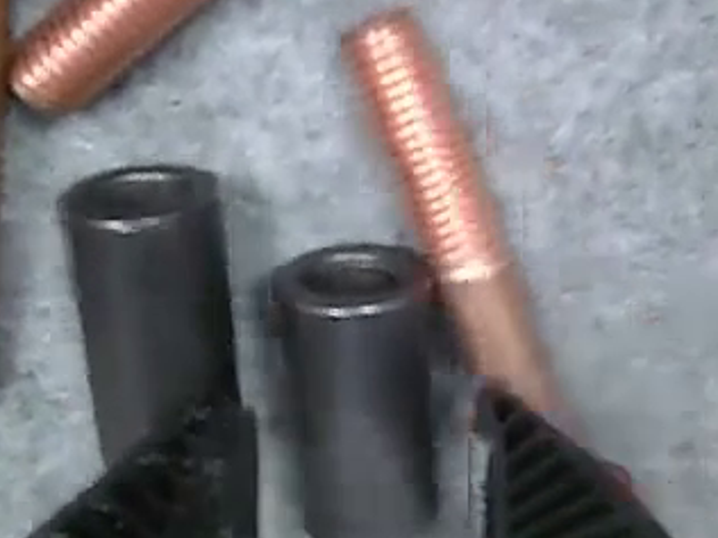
Prompt: Tell me the distance from the viewpoint to the point at (x=294, y=321).
(A) 2.9 cm
(B) 11.2 cm
(C) 7.1 cm
(D) 4.5 cm
Response: B

Prompt: What is the true 3D distance from the point at (x=219, y=23) to the dark sleeve at (x=360, y=382)?
(A) 19.7 cm
(B) 43.1 cm
(C) 4.1 cm
(D) 9.0 cm
Response: C

Prompt: how far away is the dark sleeve at (x=360, y=382) from the camera in this shot
(A) 17.2 cm
(B) 26.1 cm
(C) 11.3 cm
(D) 7.5 cm
Response: C

Prompt: Estimate how far from the lens the point at (x=280, y=114) is.
(A) 11.2 cm
(B) 24.7 cm
Response: A

Prompt: At what distance from the camera does the point at (x=219, y=23) appear?
(A) 22.5 cm
(B) 10.8 cm
(C) 47.0 cm
Response: B

Prompt: Estimate the camera's range to the point at (x=339, y=489).
(A) 6.8 cm
(B) 3.9 cm
(C) 2.2 cm
(D) 12.1 cm
Response: D

Prompt: How far is the point at (x=135, y=468) from me, looking through this camera?
(A) 10.9 cm
(B) 42.9 cm
(C) 5.5 cm
(D) 21.6 cm
Response: A

